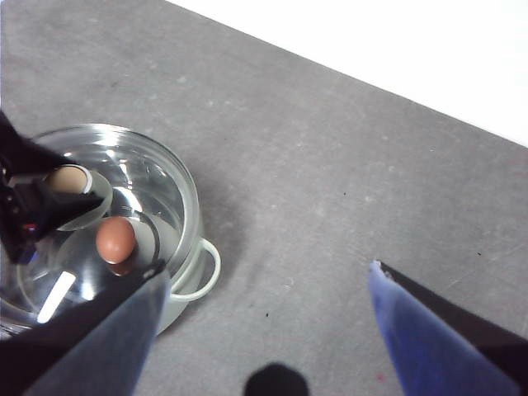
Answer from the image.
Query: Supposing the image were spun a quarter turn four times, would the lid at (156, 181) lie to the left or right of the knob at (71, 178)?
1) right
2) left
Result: 1
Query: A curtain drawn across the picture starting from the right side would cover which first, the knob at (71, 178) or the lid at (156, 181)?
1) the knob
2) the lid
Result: 2
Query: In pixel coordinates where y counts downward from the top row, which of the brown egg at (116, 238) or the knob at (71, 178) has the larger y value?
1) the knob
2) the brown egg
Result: 2
